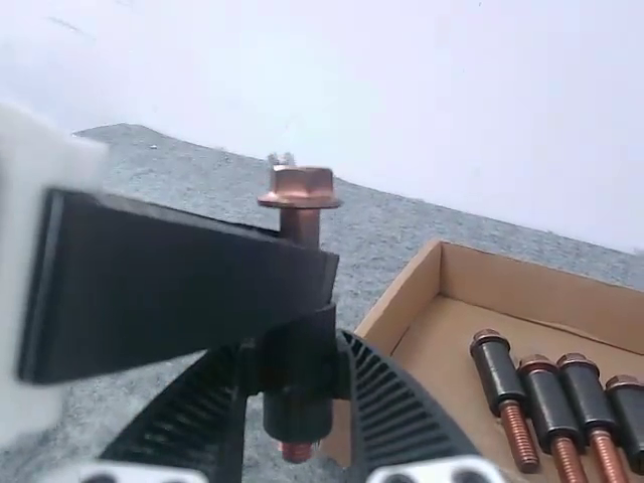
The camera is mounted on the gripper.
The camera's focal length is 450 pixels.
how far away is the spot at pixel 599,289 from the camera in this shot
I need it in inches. About 10.1 in.
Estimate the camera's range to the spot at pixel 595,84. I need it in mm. About 358 mm.
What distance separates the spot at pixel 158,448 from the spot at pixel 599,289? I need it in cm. About 25.6 cm.
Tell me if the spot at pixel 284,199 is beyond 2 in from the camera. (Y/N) Y.
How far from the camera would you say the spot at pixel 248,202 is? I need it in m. About 0.448 m.
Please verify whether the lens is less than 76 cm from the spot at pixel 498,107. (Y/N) Y.
